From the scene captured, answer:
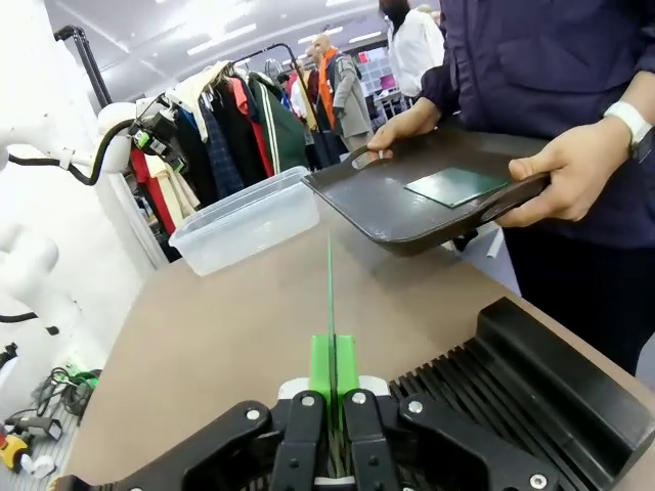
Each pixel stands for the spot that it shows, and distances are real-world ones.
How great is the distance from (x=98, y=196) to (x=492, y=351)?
1970 millimetres

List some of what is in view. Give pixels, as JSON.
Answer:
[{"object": "board", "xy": [330, 297]}]

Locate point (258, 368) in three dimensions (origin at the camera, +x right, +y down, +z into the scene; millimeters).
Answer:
(-81, 132, 409)

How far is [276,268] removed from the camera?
2.152 ft

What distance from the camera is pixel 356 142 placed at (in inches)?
122.49

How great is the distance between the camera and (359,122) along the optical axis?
3.025 metres

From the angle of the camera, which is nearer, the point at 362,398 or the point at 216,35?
the point at 362,398

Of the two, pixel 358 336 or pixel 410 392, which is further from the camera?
pixel 358 336

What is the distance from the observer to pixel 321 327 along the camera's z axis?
438mm

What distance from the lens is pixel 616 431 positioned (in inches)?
5.74

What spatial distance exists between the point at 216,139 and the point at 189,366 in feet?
4.979

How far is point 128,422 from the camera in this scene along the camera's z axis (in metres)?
0.387

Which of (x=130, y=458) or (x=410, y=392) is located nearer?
(x=410, y=392)

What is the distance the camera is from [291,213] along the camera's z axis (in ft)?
2.409

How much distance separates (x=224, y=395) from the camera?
0.384 m

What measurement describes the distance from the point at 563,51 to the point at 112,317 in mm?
2231

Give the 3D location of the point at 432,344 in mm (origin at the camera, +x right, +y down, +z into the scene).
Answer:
(101, 87, 341)

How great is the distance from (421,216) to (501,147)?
178mm
